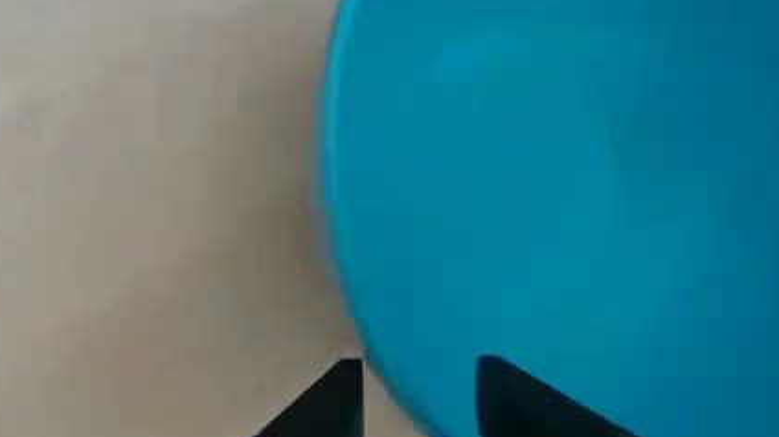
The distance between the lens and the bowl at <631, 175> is 183 mm.
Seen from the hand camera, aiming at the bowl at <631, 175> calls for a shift up.
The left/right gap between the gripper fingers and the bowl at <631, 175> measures 73 mm right.
